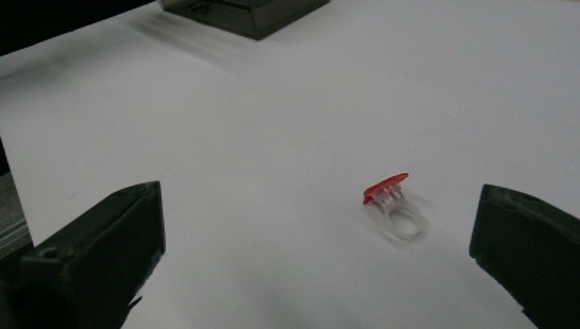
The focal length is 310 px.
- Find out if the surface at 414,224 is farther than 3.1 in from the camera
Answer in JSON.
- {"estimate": true}
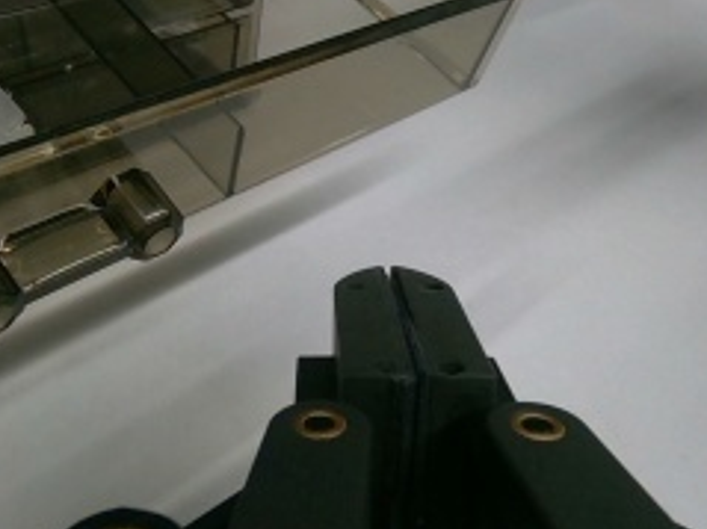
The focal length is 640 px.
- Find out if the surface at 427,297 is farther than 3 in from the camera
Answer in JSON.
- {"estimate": true}
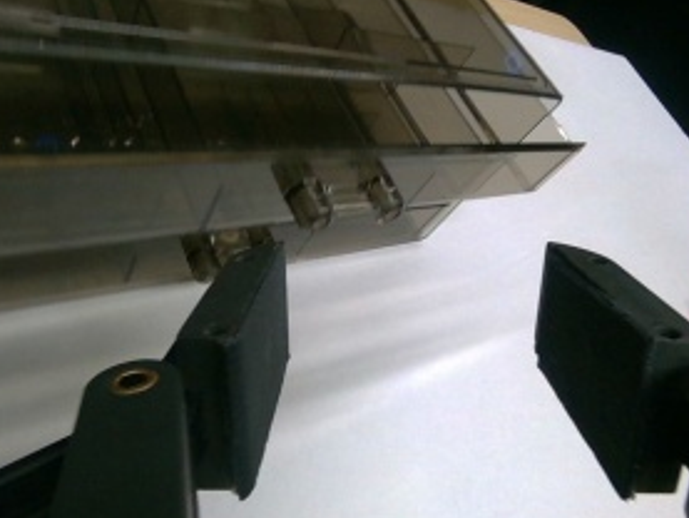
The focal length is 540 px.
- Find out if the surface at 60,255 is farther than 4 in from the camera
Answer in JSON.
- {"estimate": true}
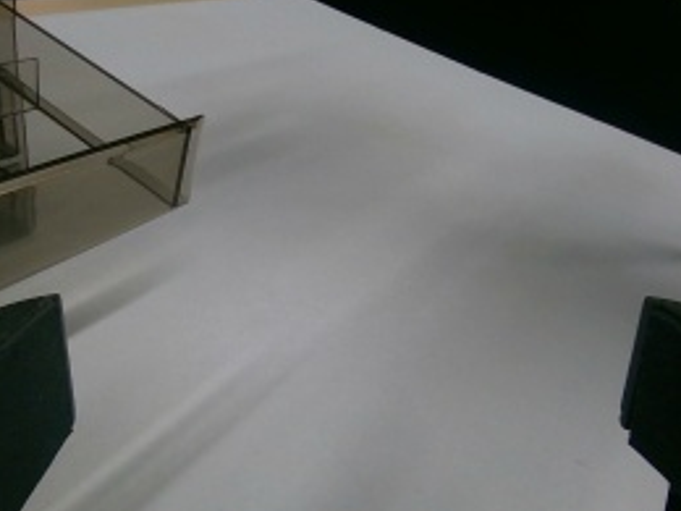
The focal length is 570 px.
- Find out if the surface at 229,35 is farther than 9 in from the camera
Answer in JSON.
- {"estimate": true}
